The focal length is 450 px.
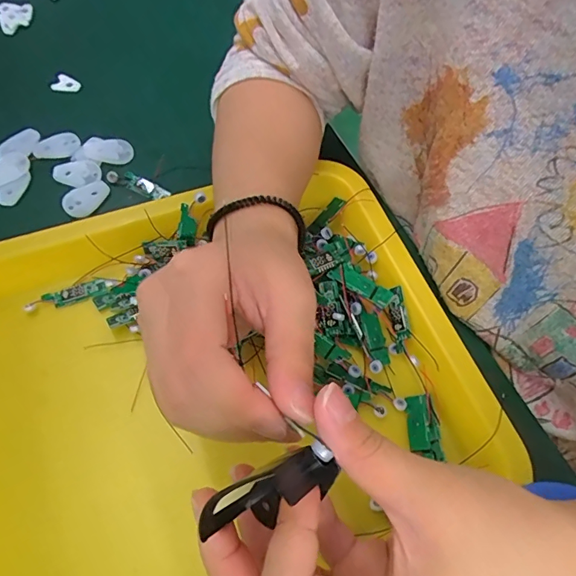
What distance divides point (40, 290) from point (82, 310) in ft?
0.11

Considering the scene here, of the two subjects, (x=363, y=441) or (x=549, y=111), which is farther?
(x=549, y=111)

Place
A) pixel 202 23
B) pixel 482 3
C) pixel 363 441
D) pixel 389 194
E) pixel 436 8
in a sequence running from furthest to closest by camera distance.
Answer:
pixel 202 23
pixel 389 194
pixel 436 8
pixel 482 3
pixel 363 441

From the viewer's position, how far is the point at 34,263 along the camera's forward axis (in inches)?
11.60

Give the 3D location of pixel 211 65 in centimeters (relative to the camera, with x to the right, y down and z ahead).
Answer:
(-8.8, -25.1, 53.7)

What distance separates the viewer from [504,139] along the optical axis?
0.23 metres

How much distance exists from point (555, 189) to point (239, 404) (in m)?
0.19

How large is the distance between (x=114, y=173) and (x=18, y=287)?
0.12 meters

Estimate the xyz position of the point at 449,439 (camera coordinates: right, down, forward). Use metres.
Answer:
(0.094, 0.089, 0.257)

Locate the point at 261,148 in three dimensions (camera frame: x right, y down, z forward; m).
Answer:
(-0.017, -0.085, 0.288)

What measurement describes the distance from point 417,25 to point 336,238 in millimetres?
126

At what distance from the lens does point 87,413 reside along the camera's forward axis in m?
0.27

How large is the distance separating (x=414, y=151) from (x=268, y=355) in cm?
20.0

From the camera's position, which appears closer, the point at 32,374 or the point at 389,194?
the point at 32,374

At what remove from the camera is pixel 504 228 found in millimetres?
250

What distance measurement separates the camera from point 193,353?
13.5 cm

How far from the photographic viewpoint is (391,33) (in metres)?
0.25

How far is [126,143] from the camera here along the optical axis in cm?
37.1

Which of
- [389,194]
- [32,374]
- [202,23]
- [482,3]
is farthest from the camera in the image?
[202,23]

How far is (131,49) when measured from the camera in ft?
1.56

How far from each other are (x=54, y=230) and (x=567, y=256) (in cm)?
30.1

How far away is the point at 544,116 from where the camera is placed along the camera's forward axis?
8.37 inches

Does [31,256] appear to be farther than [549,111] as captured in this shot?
Yes
